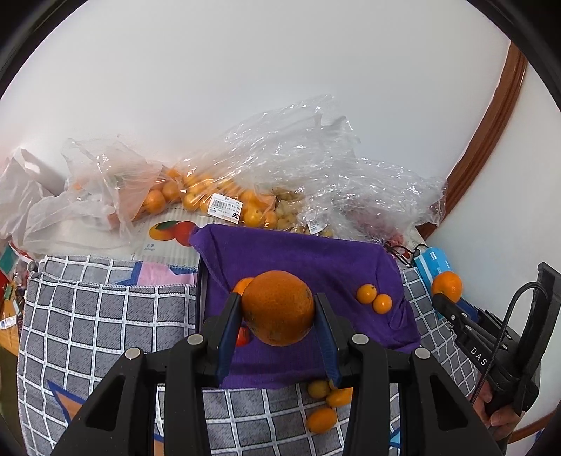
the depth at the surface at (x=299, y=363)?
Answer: Looks like 236 millimetres.
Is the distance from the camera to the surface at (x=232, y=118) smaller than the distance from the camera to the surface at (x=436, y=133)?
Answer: Yes.
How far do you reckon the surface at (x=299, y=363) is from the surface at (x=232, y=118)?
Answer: They're about 386 millimetres apart.
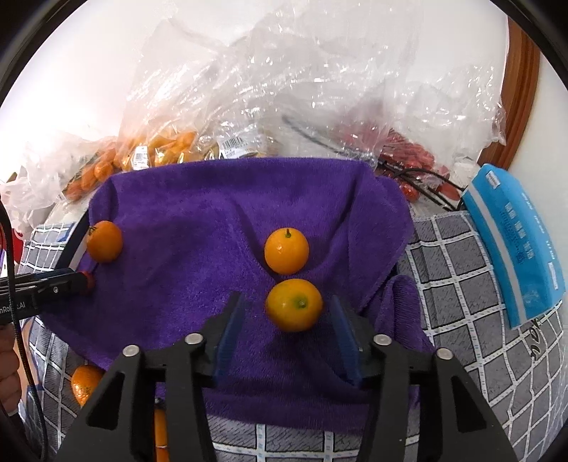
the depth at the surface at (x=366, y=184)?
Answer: Looks like 178 millimetres.
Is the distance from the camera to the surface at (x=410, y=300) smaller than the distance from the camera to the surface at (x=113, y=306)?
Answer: Yes.
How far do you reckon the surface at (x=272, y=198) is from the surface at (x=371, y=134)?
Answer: They're about 120 millimetres apart.
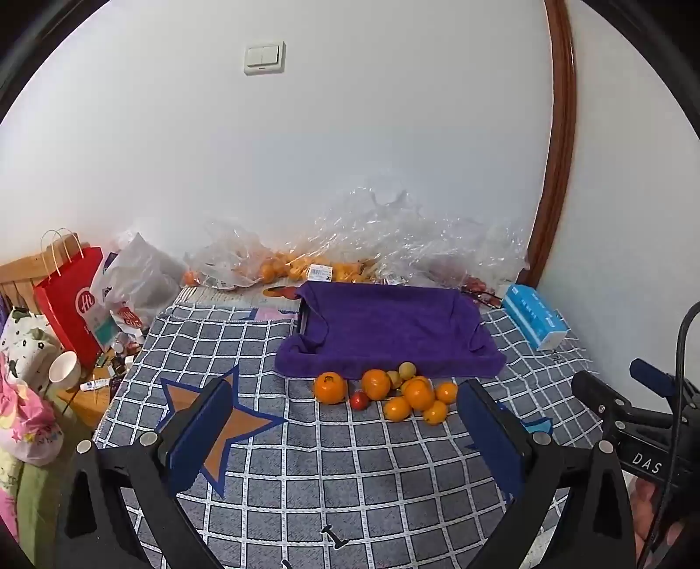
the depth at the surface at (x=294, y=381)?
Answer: Looks like 365 millimetres.
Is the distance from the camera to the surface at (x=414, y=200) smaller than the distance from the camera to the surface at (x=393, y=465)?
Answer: No.
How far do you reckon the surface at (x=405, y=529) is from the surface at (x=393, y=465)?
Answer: They're about 80 millimetres apart.
